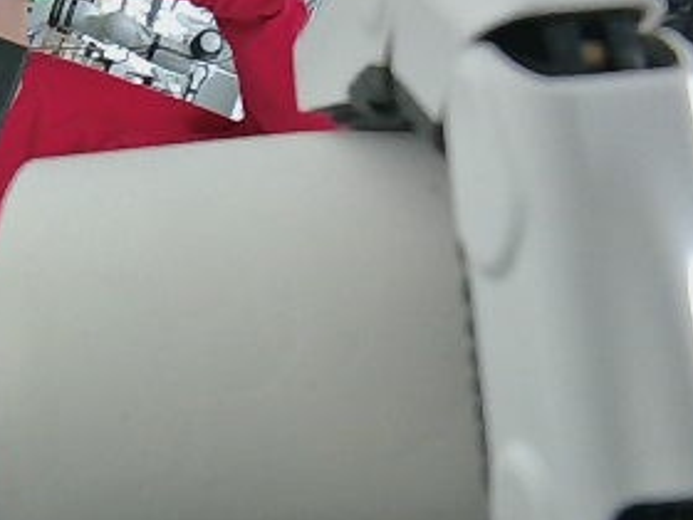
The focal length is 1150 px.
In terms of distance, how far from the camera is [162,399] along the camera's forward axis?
113 mm

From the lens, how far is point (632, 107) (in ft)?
0.29

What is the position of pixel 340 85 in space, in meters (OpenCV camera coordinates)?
(-0.001, -0.019, 0.127)

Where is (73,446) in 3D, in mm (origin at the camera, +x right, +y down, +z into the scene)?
(-28, 19, 116)

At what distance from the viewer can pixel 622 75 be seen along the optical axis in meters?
0.09

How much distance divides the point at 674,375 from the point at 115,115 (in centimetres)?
129.9

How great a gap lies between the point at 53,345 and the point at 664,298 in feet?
0.20

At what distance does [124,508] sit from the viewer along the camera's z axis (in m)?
0.12

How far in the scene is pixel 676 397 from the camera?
8.4cm

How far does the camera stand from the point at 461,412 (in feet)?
0.36

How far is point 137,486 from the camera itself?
11.6cm

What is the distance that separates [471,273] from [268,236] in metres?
0.03

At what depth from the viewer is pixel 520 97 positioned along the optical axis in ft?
0.30

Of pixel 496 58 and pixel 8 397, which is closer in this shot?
pixel 496 58

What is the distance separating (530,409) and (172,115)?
130.7 cm

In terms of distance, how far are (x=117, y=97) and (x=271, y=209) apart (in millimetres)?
1279

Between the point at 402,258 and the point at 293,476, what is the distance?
0.02 meters

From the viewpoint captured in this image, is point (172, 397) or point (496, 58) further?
point (172, 397)

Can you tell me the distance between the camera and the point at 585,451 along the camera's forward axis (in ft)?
0.28

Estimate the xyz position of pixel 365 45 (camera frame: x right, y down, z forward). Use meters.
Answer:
(0.002, -0.022, 0.119)
